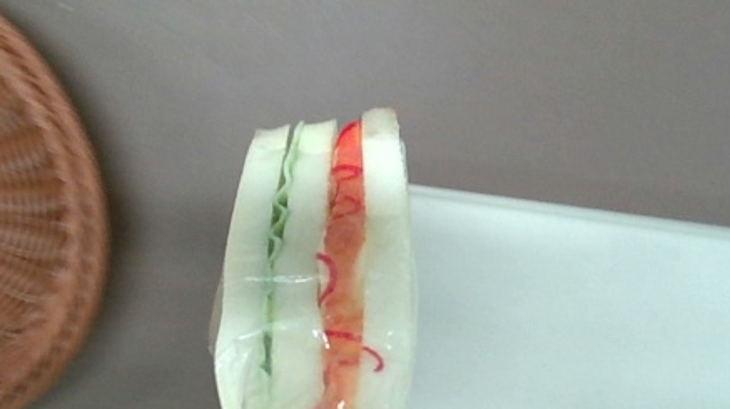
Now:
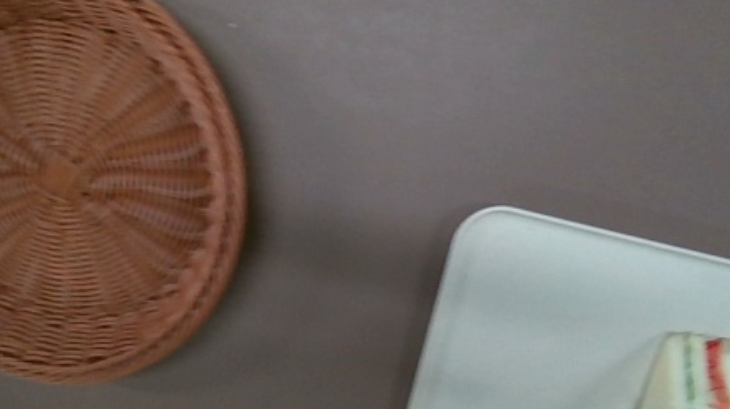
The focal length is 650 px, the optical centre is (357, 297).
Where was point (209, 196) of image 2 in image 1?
[65, 207]
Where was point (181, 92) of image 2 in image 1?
[13, 89]
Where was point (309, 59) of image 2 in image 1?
[162, 39]
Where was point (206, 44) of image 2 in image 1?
[37, 31]
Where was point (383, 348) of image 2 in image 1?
hidden
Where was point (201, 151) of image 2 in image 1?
[47, 156]
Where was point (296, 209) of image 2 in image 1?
[170, 212]
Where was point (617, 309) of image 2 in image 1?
[530, 282]
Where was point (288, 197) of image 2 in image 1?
[159, 200]
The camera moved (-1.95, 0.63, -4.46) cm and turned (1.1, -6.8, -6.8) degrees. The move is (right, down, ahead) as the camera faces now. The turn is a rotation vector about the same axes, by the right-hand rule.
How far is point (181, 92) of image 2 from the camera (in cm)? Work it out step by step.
In image 1: (13, 89)
Lens distortion: small
Corrected for the turn = (13, 89) rotated by (-1.1, 6.8, 6.8) degrees = (132, 80)
Disparity in x = 132 - 181 = -49 px
Pixels from centre = 132 - 357 = -225 px
Depth = (focal length * move right - pixels from centre * move ahead) / disparity = (650 * (-1.95) - (-225) * (-4.46)) / (-49) = (-1267.5 - 1003.5) / (-49) = -2271 / (-49) = 46.3 cm
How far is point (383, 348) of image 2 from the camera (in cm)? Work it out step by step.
In image 1: hidden, so can't triangulate
Depth ~ 50.6 cm
